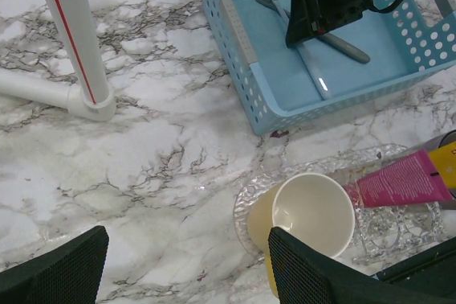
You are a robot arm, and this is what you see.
**If the pink tube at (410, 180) gets towed away from the middle of the image, which side goes last, right or left?
A: right
B: left**
B

**If the robot turns its camera a little to the left, does the pink tube move toward the middle of the view?
A: yes
B: no**
B

